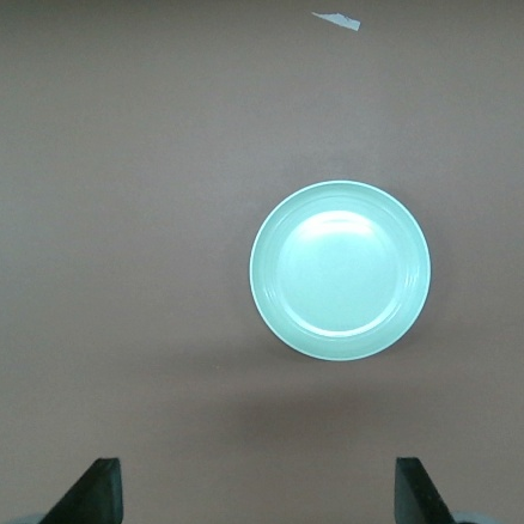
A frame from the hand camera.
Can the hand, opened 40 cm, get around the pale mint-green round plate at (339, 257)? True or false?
True.
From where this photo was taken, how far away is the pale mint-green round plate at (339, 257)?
It's roughly 52.6 cm from the lens.
